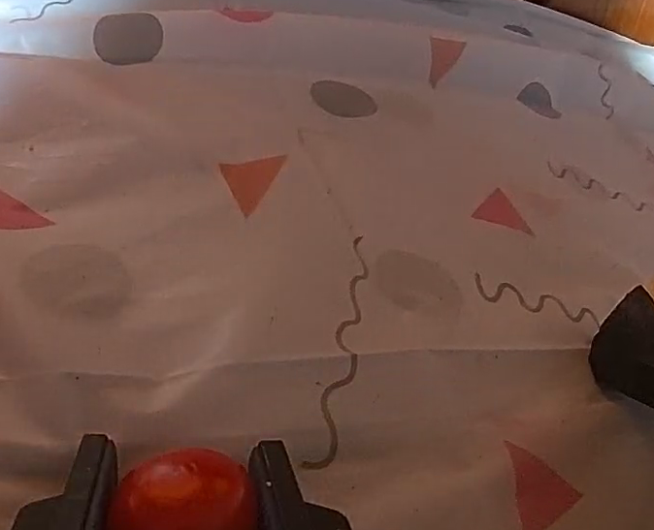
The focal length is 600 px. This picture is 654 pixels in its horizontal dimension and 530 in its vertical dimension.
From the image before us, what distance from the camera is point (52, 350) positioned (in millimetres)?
127

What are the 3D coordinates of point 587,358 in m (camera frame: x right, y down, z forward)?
(0.089, 0.029, 0.185)

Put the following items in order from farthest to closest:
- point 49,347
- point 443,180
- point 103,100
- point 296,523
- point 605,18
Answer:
point 605,18 → point 443,180 → point 103,100 → point 49,347 → point 296,523

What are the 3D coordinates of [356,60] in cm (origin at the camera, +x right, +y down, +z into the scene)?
(1.8, -9.9, 28.1)

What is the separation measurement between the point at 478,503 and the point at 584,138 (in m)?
0.26

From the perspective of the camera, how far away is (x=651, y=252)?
254 millimetres

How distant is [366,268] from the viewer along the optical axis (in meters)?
0.18

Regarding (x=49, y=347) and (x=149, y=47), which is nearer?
(x=49, y=347)

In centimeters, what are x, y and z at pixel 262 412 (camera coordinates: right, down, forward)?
(-1.4, 3.4, 13.3)

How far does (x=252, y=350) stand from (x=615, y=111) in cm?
32.6

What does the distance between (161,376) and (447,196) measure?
0.14m

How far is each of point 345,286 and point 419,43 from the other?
0.572ft

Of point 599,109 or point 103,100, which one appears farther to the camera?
point 599,109

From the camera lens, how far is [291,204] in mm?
198

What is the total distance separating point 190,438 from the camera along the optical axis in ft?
0.40

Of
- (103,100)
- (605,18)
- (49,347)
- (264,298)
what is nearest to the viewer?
(49,347)

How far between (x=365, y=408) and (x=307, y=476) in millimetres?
26

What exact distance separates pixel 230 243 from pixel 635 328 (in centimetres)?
12.9

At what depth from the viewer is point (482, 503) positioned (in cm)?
13.2

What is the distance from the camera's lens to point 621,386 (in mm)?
166

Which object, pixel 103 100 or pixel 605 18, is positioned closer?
pixel 103 100

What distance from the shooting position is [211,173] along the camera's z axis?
0.20m

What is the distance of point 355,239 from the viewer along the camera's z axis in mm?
194
